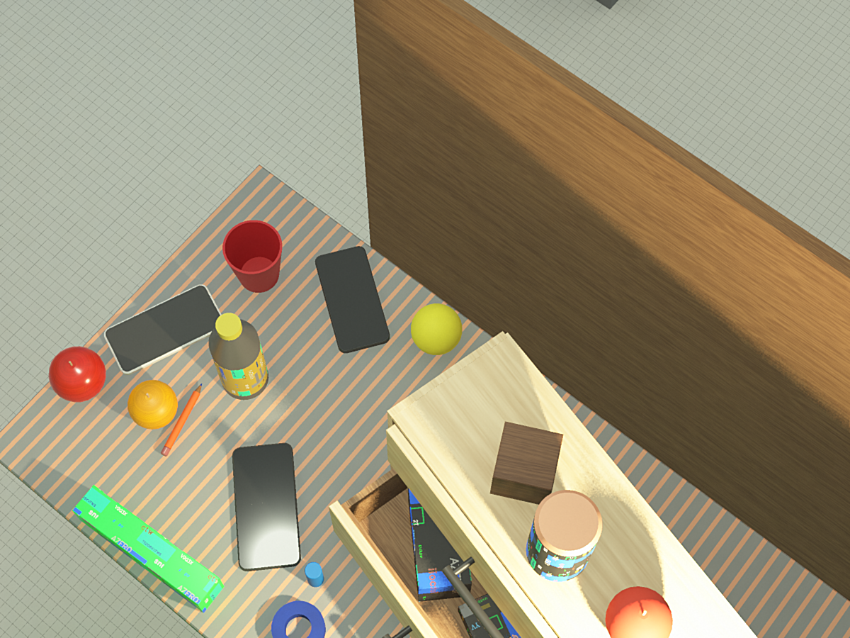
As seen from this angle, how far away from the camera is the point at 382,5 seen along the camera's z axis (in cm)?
188.8

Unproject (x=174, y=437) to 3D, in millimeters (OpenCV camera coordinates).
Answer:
(-317, 149, 1816)

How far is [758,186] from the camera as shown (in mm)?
2745

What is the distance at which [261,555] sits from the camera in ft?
5.769

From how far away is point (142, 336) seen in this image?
73.61 inches

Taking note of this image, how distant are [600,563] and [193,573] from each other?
0.507 meters

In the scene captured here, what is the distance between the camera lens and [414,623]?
1611 mm

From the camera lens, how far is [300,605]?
1724mm

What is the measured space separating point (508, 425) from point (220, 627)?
0.488 m

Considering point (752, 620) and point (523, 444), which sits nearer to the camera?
point (523, 444)

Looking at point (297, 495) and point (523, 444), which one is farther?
point (297, 495)

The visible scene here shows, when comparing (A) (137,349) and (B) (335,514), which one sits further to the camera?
(A) (137,349)

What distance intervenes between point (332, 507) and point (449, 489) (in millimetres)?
193

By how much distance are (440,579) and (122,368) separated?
50.6 centimetres

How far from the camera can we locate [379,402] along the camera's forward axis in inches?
72.64

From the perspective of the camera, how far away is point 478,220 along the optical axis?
2.212m

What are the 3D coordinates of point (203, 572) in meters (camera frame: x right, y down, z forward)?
(-0.264, 0.302, 1.710)
